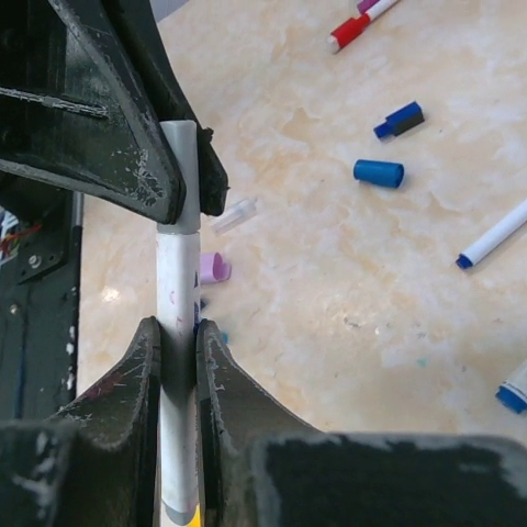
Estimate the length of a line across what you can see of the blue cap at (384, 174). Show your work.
Physical size ≈ 3.4 cm
Endpoints: (353, 171), (403, 176)
Apparent size = √((403 − 353)² + (176 − 171)²) = 50 px
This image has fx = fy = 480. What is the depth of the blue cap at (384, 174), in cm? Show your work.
Distance from the camera = focal length × physical size ÷ apparent size = 480 × 3.4 ÷ 50 = 32.6 cm
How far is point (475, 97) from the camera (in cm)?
32.4
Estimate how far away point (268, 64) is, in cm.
46.5
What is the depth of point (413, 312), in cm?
27.9
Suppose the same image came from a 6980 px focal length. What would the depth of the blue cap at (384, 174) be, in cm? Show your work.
Distance from the camera = focal length × physical size ÷ apparent size = 6980 × 3.4 ÷ 50 = 474.6 cm
